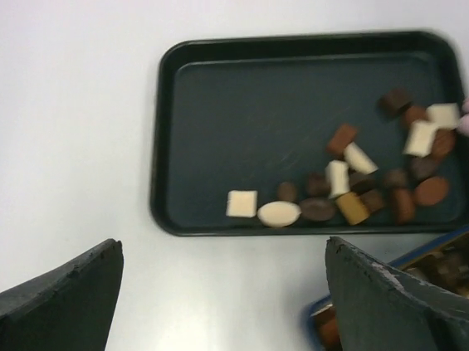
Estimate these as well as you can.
Is the chocolate at (431, 190) most distant from the left or right edge of the photo?
A: left B: right
A
Which of the image's two halves, left or right, should you print if you want the chocolate at (431, 190) out of the print?
A: right B: left
B
